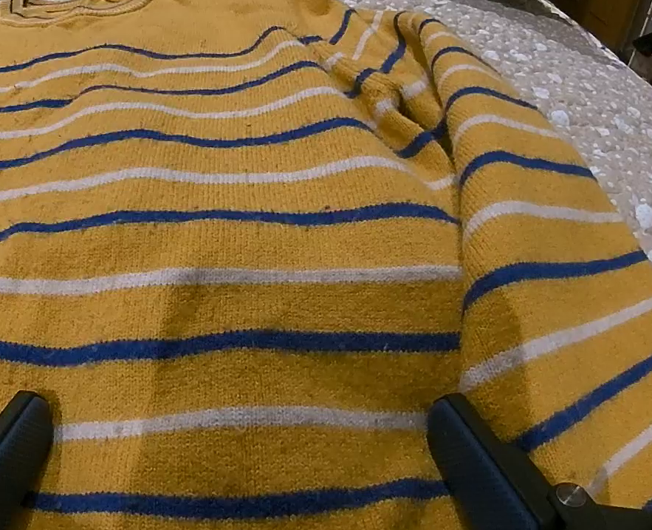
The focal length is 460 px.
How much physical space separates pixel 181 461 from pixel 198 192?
0.08m

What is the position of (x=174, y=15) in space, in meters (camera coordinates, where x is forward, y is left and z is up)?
(0.242, 0.088, 0.158)

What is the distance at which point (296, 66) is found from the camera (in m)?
0.18

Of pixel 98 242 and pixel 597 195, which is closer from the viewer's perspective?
pixel 98 242

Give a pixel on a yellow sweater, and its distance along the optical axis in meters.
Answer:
(137,244), 0.118 meters

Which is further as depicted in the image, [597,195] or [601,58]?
[601,58]

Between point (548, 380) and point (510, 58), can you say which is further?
point (510, 58)

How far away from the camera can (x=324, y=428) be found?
9.8 cm

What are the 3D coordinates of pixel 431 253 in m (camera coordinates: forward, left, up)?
(0.131, -0.031, 0.003)

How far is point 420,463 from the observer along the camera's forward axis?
0.326 feet

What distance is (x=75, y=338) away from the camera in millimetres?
100

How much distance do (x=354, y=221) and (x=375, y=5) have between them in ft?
0.84

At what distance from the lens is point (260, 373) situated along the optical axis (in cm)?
10.2

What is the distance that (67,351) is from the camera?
0.320 feet

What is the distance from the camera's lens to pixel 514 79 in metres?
0.26

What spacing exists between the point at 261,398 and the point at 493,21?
374 millimetres

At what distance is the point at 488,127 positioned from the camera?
15.4 centimetres

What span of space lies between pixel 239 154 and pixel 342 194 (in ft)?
0.12
